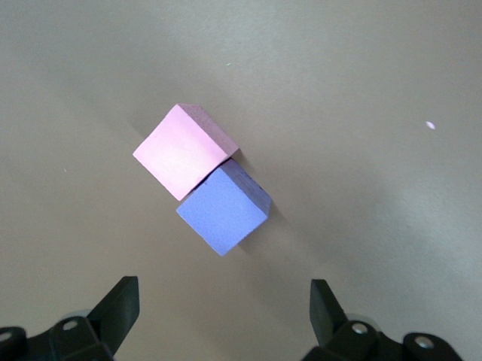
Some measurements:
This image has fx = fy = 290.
* **remaining TCP advance to the pink block at (186, 147) (inches):** 3.5
* **the pink block at (186, 147) left-right relation to gripper:** left
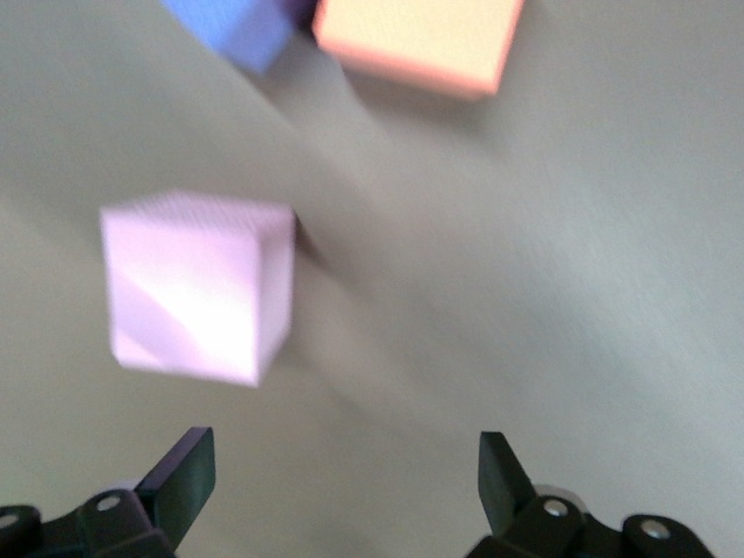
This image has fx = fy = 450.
* **remaining TCP advance to the block at (200, 264) (inches):** 0.5
* **the block at (200, 264) left-right relation to gripper:** left
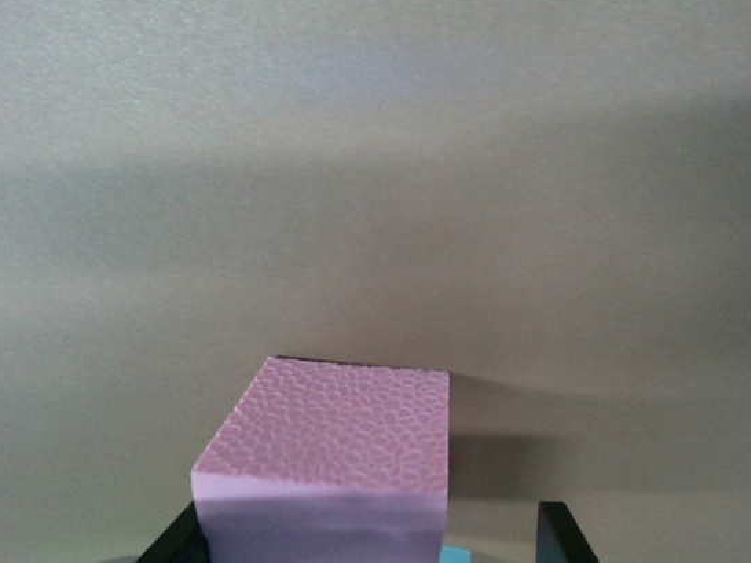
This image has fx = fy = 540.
* **the pink block at (321, 479) left-right relation to gripper:** left
